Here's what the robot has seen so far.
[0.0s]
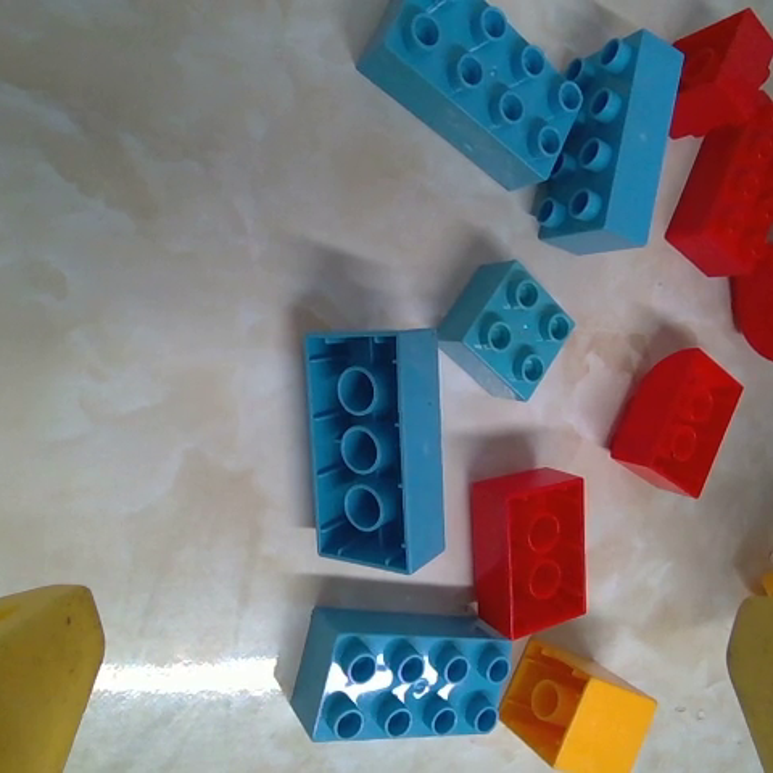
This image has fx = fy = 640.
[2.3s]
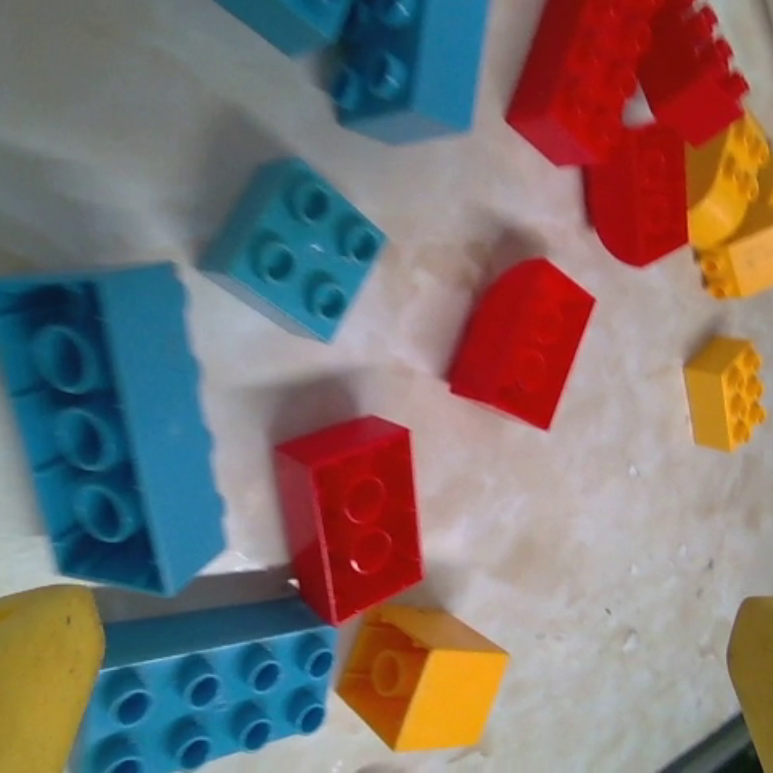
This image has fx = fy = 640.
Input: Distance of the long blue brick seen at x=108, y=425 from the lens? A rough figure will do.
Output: Around 5 in
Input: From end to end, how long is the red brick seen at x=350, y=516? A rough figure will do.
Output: Around 2 in
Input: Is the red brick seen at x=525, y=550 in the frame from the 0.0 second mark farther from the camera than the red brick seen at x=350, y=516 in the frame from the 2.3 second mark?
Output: Yes
